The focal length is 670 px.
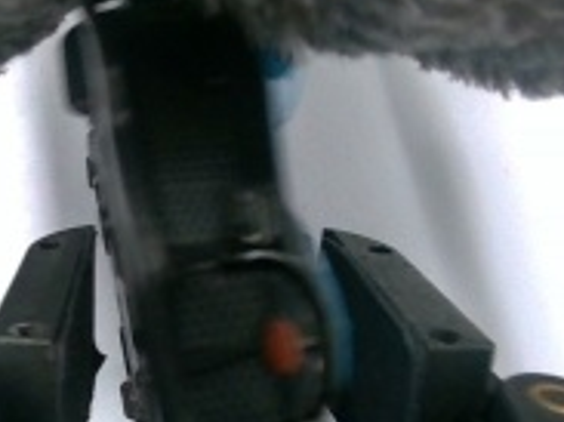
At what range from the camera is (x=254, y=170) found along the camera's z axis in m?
0.071

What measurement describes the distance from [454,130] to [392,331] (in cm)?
16.3

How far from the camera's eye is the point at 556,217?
22.8cm

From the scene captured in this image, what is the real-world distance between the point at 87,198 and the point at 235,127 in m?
0.142

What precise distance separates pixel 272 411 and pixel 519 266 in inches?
6.57

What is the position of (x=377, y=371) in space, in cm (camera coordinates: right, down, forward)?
(1.1, 1.9, 8.2)

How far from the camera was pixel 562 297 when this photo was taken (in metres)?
0.219

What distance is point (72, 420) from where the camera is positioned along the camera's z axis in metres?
0.075

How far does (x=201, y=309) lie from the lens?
0.068 m

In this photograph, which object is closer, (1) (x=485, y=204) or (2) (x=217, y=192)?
(2) (x=217, y=192)

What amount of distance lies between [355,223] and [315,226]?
0.041 feet

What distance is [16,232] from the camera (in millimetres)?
194

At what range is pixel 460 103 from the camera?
0.237 metres

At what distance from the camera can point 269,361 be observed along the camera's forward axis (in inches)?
2.71

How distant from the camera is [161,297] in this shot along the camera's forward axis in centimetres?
6.8

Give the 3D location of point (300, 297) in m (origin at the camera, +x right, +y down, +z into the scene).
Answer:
(0.002, 0.009, 0.071)

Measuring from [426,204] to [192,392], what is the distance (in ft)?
0.539

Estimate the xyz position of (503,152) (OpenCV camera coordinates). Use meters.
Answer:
(0.068, -0.018, 0.233)
